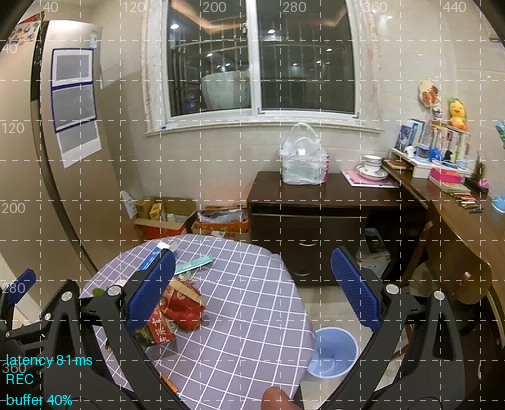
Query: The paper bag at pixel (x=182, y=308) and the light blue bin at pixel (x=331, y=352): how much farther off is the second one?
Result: Roughly 0.347 m farther from the camera.
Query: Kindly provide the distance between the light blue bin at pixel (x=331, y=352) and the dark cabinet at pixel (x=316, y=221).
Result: It's about 0.673 m.
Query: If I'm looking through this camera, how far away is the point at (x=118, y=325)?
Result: Depth: 0.044 m.
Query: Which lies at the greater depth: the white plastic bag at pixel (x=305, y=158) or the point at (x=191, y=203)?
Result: The point at (x=191, y=203) is the farther one.
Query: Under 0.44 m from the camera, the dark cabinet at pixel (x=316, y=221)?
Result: No
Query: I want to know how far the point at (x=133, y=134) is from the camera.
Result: About 1.256 m from the camera.
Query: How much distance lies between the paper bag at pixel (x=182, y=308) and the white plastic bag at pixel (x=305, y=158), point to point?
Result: I'd say 0.833 m.
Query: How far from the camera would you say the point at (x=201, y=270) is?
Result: That's 0.436 m.
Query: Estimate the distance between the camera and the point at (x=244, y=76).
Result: The camera is 1.121 m from the point at (x=244, y=76).
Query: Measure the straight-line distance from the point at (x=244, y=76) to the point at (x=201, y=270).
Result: It's about 1.187 m.
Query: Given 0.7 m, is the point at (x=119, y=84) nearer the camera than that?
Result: No
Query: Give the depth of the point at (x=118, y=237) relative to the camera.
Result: About 1.005 m.
